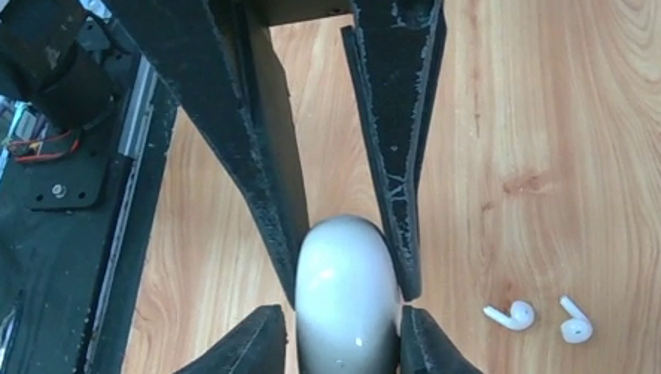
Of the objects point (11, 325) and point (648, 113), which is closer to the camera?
point (648, 113)

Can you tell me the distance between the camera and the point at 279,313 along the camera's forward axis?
14.5 cm

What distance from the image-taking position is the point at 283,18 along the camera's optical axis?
0.570ft

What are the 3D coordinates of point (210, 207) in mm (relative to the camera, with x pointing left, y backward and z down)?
(92, -502, 17)

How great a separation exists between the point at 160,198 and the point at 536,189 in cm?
29.1

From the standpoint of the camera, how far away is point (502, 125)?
471mm

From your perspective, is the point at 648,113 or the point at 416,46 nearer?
the point at 416,46

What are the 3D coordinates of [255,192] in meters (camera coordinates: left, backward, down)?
(0.017, -0.145, 0.002)

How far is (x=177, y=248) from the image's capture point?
49.2 cm

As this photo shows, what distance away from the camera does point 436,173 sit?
1.525ft

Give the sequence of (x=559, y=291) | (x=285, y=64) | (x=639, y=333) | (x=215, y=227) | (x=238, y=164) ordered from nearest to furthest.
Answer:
(x=238, y=164)
(x=639, y=333)
(x=559, y=291)
(x=215, y=227)
(x=285, y=64)

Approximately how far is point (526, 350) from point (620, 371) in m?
0.056

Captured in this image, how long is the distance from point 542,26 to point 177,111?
12.07 inches

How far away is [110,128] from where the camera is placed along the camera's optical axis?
0.557 meters

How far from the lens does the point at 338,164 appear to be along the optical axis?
1.611 ft

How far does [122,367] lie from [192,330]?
0.057 m

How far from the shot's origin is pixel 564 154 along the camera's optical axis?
44.6 centimetres

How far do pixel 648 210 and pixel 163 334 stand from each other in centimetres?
34.6

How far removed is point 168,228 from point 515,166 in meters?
0.267

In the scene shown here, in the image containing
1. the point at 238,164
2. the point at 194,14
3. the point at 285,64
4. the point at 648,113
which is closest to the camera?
the point at 194,14

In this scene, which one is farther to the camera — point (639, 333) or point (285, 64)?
point (285, 64)

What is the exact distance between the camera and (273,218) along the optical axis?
14.8 centimetres

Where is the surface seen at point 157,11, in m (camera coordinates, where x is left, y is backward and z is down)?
(0.031, -0.118, -0.031)
